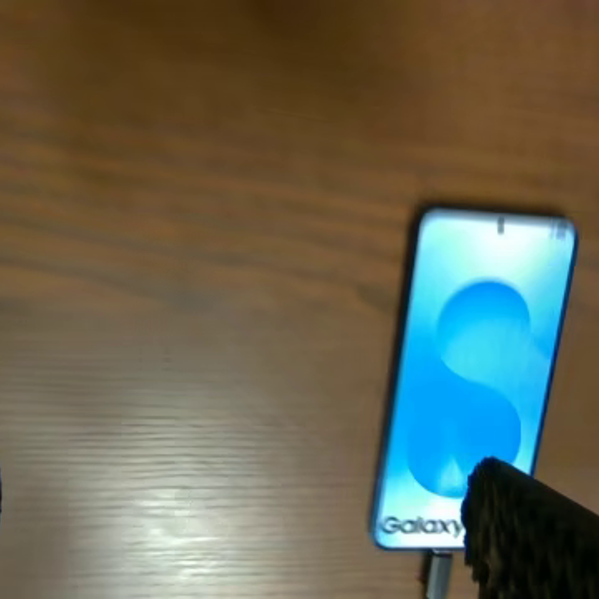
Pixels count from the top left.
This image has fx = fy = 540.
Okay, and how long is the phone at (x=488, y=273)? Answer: about 15.7 cm
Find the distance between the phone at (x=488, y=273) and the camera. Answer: about 23.0 cm
